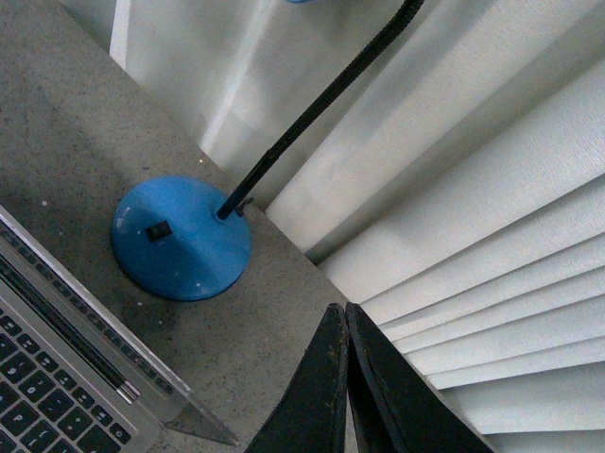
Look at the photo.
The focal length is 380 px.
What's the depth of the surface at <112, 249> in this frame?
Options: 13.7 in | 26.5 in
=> 13.7 in
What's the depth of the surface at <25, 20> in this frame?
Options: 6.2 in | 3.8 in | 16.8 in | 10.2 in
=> 16.8 in
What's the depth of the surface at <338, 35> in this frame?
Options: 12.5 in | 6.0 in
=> 12.5 in
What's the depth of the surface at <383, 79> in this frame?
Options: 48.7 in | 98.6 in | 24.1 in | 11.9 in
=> 11.9 in
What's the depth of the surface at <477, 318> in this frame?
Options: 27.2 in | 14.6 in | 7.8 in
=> 14.6 in
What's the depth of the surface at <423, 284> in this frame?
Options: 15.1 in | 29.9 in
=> 15.1 in
